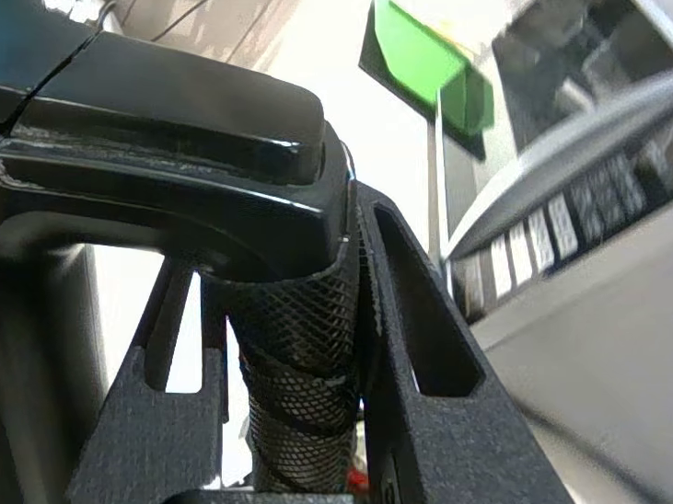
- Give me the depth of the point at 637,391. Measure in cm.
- 49.3 centimetres
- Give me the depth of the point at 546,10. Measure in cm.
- 69.8 centimetres
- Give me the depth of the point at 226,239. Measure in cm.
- 8.1 centimetres
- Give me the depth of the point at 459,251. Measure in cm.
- 55.1 centimetres
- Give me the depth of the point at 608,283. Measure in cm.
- 41.9 centimetres
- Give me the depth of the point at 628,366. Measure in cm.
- 47.5 centimetres
